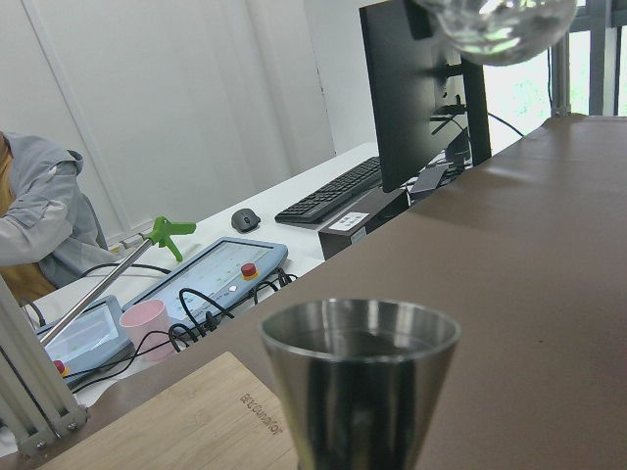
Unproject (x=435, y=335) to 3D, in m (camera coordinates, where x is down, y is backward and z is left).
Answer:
(0.026, -0.120, -0.032)

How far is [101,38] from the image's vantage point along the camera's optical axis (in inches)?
85.32

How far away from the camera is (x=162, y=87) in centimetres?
238.8

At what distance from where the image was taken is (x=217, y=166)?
267.0 centimetres

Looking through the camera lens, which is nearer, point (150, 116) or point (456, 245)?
point (456, 245)

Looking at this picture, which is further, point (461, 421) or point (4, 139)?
point (4, 139)

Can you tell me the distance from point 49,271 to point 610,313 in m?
1.230

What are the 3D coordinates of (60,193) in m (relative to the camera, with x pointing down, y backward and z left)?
(-0.114, -1.169, 0.652)

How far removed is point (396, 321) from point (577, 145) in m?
0.958

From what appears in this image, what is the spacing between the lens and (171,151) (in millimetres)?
2493

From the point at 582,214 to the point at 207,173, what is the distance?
2243mm

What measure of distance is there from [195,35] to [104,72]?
526mm

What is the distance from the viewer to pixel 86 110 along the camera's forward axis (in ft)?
7.206

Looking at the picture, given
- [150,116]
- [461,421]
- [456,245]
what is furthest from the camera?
[150,116]

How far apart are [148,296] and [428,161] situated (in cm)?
63.2

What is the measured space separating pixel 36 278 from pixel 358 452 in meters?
1.329

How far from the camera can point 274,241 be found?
1.080 metres

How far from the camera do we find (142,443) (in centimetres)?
44.4

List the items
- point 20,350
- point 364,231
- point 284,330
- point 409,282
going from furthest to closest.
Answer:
point 364,231 → point 409,282 → point 20,350 → point 284,330

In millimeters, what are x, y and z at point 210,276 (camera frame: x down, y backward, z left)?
(81, -938, 214)

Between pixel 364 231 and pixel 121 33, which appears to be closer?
pixel 364 231

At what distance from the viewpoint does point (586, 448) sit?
355mm

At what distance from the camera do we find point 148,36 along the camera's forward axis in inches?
90.40
